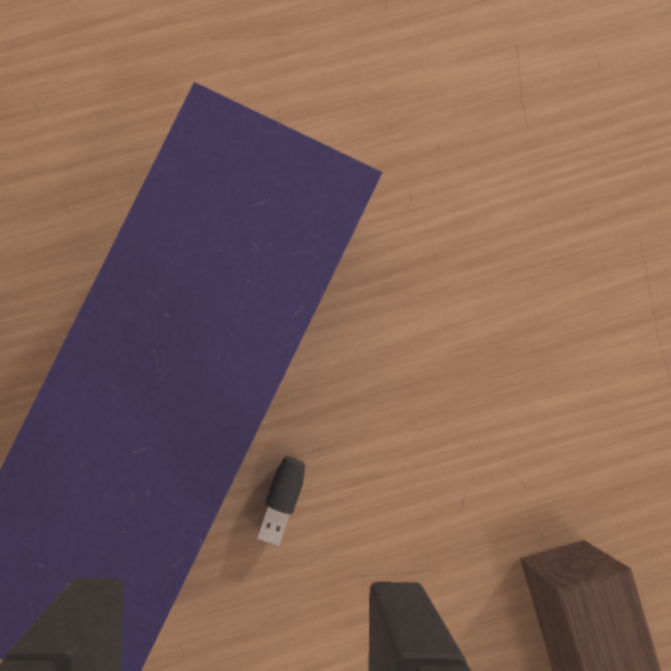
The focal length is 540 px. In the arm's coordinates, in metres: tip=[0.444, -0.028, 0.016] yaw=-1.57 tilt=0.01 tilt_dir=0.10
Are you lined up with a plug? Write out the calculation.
Plug: at (281, 499)
Going straight down, the gripper lands at: (262, 501)
Error right in the picture ≈ 0.007 m
Error up in the picture ≈ 0.004 m
Picture right, in the arm's axes = (cos(yaw), sin(yaw)) = (cos(-1.57), sin(-1.57)) = (0.001, -1.000)
Picture up, in the arm's axes = (-sin(yaw), cos(yaw)) = (1.000, 0.001)
Move = error right * picture right + error up * picture up = 0.007 * (0.001, -1.000) + 0.004 * (1.000, 0.001) = (0.004, -0.007) m
New position = tip + move = (0.444, -0.028) + (0.004, -0.007) = (0.448, -0.035) m
Distance to move = sqrt(0.004^2 + (-0.007)^2) = 0.008 m
Lined up (within 0.02 m)? 0.008 < 0.02, so yes
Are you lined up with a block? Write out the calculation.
Block: at (161, 376)
Going straight down, the gripper lands at: (262, 501)
Error right in the picture ≈ -0.026 m
Error up in the picture ≈ 0.047 m
Picture right, in the arm's axes = (cos(yaw), sin(yaw)) = (cos(-1.57), sin(-1.57)) = (0.001, -1.000)
Picture up, in the arm's axes = (-sin(yaw), cos(yaw)) = (1.000, 0.001)
Move = error right * picture right + error up * picture up = -0.026 * (0.001, -1.000) + 0.047 * (1.000, 0.001) = (0.047, 0.026) m
New position = tip + move = (0.444, -0.028) + (0.047, 0.026) = (0.491, -0.002) m
Distance to move = sqrt(0.047^2 + 0.026^2) = 0.054 m
Lined up (within 0.02 m)? 0.054 >= 0.02, so no
